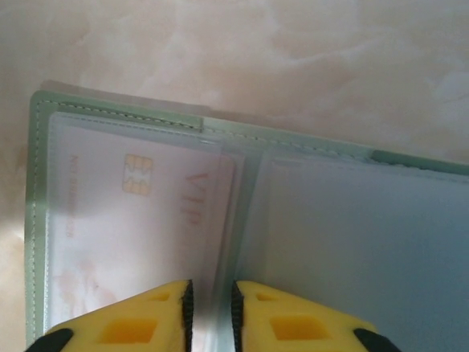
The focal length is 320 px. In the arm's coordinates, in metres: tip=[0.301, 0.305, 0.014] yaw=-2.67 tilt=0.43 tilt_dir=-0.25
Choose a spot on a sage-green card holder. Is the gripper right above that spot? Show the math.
Sage-green card holder: at (146, 197)
Going straight down, the gripper lands at: (214, 295)
Gap right in the image ~ -0.020 m
Gap up in the image ~ 0.029 m
Image right, in the arm's axes = (cos(yaw), sin(yaw)) = (cos(-2.67), sin(-2.67)) = (-0.891, -0.454)
Image up, in the arm's axes = (-sin(yaw), cos(yaw)) = (0.454, -0.891)
Move = gap right * image right + gap up * image up = -0.020 * (-0.891, -0.454) + 0.029 * (0.454, -0.891) = (0.031, -0.017) m
New position = tip + move = (0.301, 0.305) + (0.031, -0.017) = (0.332, 0.288) m
Length of the move = sqrt(0.031**2 + (-0.017)**2) = 0.035 m
Lined up (within 0.02 m)? 0.035 >= 0.02, so no
